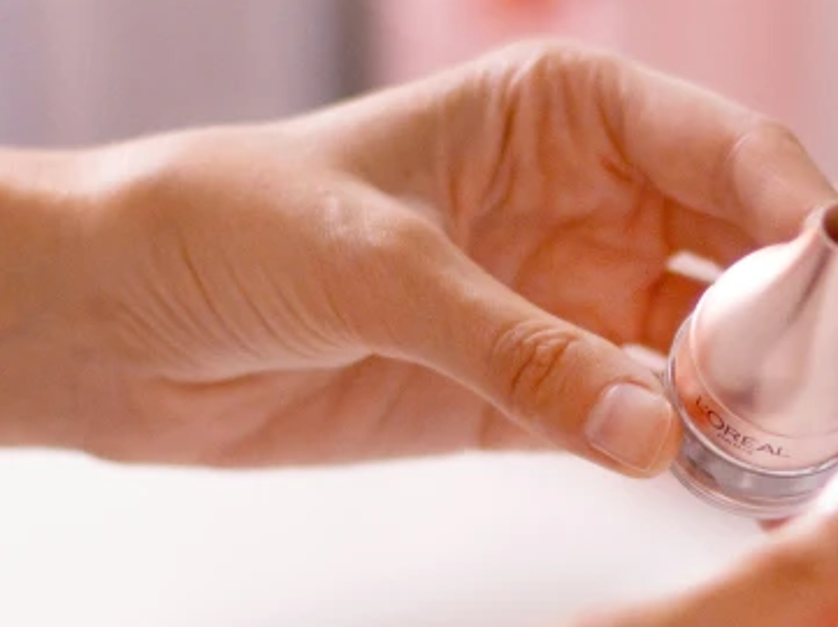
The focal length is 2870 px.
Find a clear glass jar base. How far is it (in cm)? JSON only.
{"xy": [748, 481], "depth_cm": 50.4}
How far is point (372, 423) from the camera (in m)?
0.62
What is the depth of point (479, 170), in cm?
59.3
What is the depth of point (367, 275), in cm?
52.8
